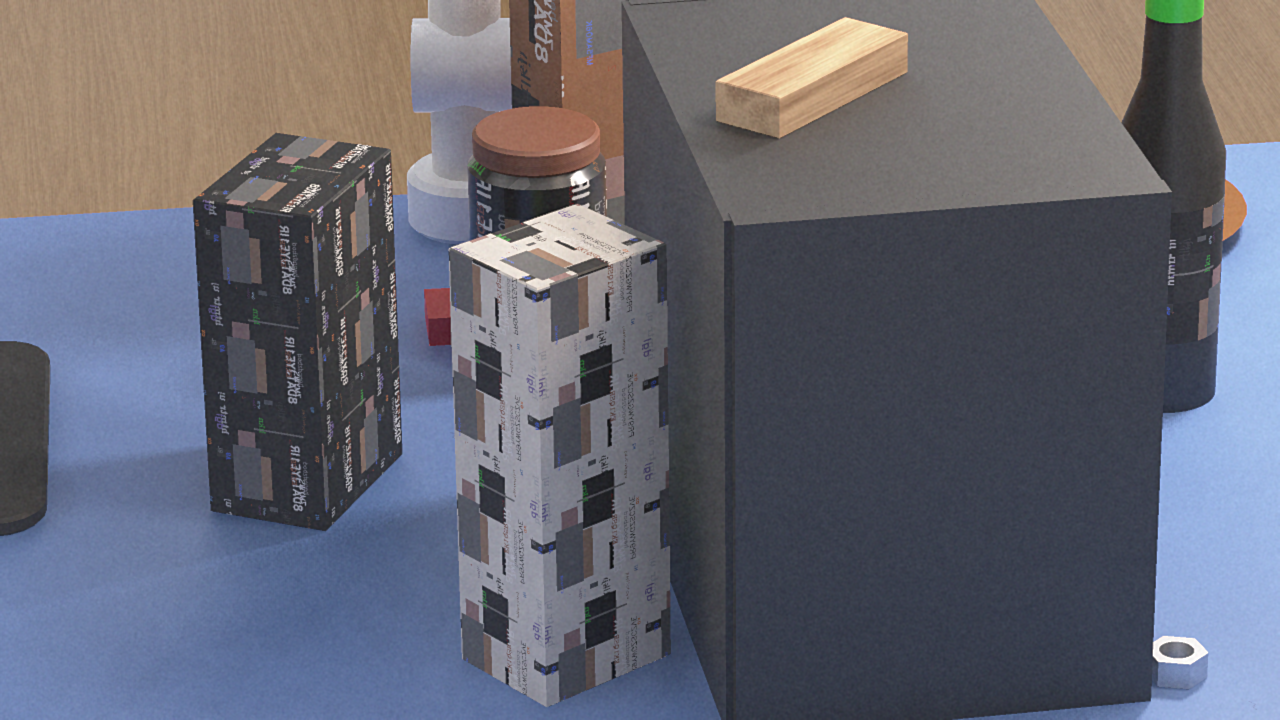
quick q: point <250, 150> farther from cam than the nut at <1178, 662>? Return a boolean.
=> true
The block at <811, 77> is how far from the camera?
=> roughly 207 cm
Could you tell me how far apart the block at <811, 77> and the box at <298, 329> really are?
=> roughly 31 cm
Looking at this photo, is point <1032, 486> farther from the camera than point <158, 245>? Return a boolean.
=> false
